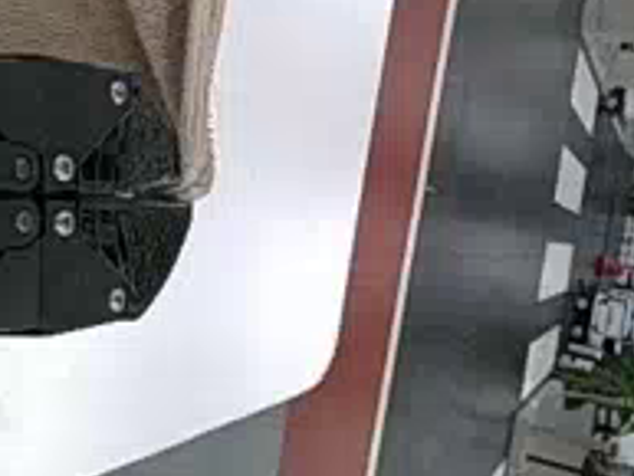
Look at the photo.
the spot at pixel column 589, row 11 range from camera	6.2 m
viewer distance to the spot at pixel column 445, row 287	3.9 m
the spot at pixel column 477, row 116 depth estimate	3.8 m
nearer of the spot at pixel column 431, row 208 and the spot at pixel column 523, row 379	the spot at pixel column 431, row 208
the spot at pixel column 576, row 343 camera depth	8.9 m
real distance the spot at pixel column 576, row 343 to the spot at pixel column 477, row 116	5.9 m
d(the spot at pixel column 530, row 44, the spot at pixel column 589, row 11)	2.1 m
